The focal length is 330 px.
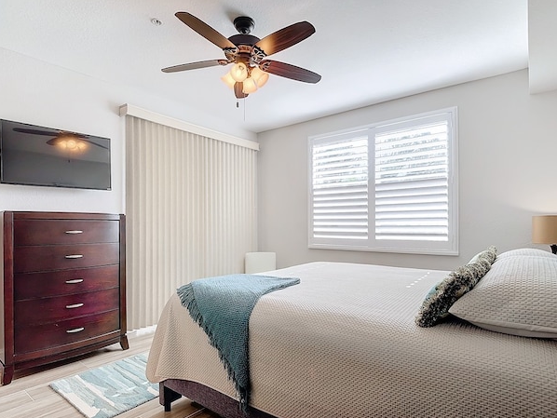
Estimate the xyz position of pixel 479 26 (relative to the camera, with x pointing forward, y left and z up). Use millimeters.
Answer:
(2371, -1448, 1315)

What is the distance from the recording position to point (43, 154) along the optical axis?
2.73 m

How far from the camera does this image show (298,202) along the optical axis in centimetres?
461

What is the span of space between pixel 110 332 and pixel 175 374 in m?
1.41

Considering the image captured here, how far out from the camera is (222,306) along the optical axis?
1689 millimetres

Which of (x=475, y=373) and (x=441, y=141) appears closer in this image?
(x=475, y=373)

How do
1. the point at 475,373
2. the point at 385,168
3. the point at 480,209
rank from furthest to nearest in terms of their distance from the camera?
the point at 385,168, the point at 480,209, the point at 475,373

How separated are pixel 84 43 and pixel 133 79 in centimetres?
69

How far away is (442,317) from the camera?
1.23 metres

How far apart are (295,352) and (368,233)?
274 centimetres

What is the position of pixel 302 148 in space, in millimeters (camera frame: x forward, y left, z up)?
(4588, -334, 848)

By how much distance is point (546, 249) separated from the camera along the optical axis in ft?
9.59

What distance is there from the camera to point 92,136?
3.06 meters

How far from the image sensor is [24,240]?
2.42 meters

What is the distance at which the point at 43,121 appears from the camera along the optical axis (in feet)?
9.48

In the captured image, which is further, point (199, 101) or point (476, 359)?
point (199, 101)

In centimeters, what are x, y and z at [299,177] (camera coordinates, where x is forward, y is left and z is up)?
(461, -30, 45)

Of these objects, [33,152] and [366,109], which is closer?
[33,152]

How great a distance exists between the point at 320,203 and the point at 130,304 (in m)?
2.56

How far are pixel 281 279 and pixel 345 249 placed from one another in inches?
85.3

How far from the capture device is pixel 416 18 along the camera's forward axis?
229 centimetres

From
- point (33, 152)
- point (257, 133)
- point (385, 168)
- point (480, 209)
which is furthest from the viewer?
point (257, 133)

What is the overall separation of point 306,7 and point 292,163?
8.47ft
